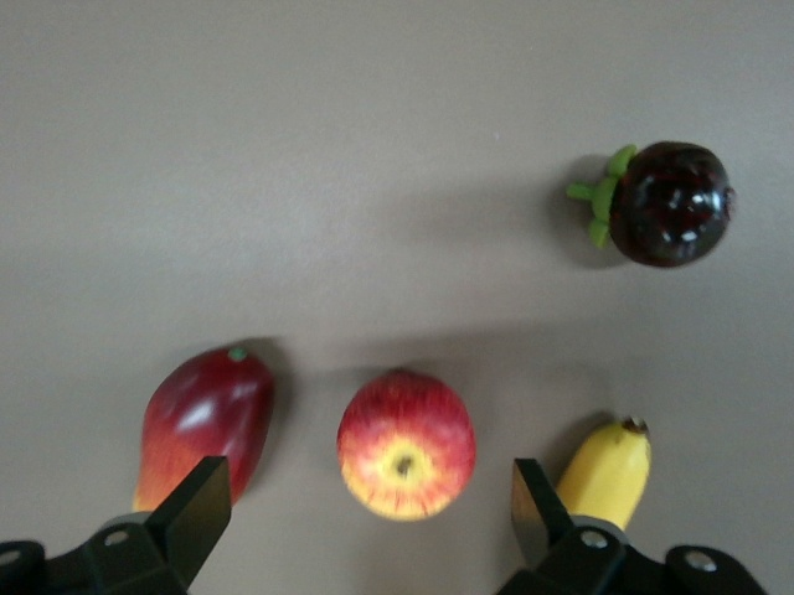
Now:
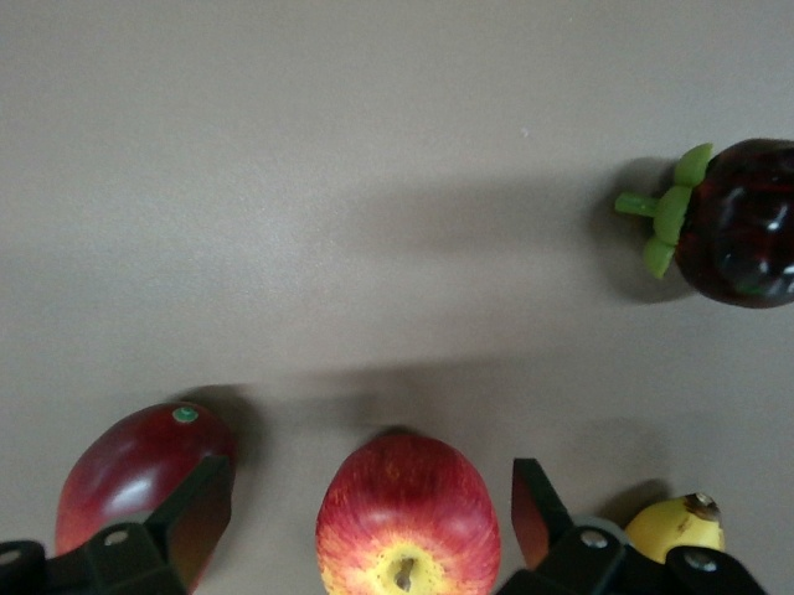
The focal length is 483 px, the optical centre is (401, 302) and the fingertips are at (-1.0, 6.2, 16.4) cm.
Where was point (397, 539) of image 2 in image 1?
[397, 439]
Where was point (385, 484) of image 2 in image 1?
[388, 400]
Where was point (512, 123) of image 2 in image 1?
[487, 128]
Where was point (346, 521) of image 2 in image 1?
[360, 427]
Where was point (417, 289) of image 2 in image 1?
[414, 260]
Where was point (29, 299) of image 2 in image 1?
[110, 270]
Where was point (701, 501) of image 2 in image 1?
[635, 423]
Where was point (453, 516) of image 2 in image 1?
[439, 423]
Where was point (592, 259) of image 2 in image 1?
[550, 235]
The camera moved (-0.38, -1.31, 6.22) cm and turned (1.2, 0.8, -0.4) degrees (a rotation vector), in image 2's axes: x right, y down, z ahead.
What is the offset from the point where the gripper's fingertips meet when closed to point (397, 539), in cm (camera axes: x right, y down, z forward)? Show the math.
Same point in image 1: (397, 439)
Lens distortion: small
Corrected for the turn = (397, 439) rotated by (-1.2, -0.8, 0.4) degrees = (389, 450)
Shift in y = 450 - 539 = -89 px
Pixels from centre = 450 - 302 = 148 px
Depth = (focal length × move down - pixels from centre × move ahead) / shift = (483 × (-1.31) - 148 × 6.22) / (-89) = (-632.73 - 920.56) / (-89) = -1553.29 / (-89) = 17.5 cm
Right of the camera = (x - centre x) × depth / focal length = (397 - 401) × 17.5 / 483 = -0.1 cm
Down from the camera = (y - centre y) × depth / focal length = (539 - 302) × 17.5 / 483 = 8.6 cm
Offset = (right, down, depth) - fingertips = (-0.1, 8.6, 17.5) - (-1.0, 6.2, 16.4) = (0.9, 2.4, 1.1) cm
Between the fingers? no
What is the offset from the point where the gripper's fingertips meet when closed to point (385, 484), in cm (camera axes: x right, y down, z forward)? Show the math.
Same point in image 1: (388, 400)
Lens distortion: small
Corrected for the turn = (388, 400) rotated by (-1.2, -0.8, 0.4) degrees = (380, 411)
Shift in y = 411 - 484 = -73 px
Pixels from centre = 411 - 302 = 109 px
Depth = (focal length × move down - pixels from centre × move ahead) / shift = (483 × (-1.31) - 109 × 6.22) / (-73) = (-632.73 - 677.98) / (-73) = -1310.71 / (-73) = 18.0 cm
Right of the camera = (x - centre x) × depth / focal length = (385 - 401) × 18.0 / 483 = -0.6 cm
Down from the camera = (y - centre y) × depth / focal length = (484 - 302) × 18.0 / 483 = 6.8 cm
Offset = (right, down, depth) - fingertips = (-0.6, 6.8, 18.0) - (-1.0, 6.2, 16.4) = (0.4, 0.6, 1.6) cm
Between the fingers? maybe
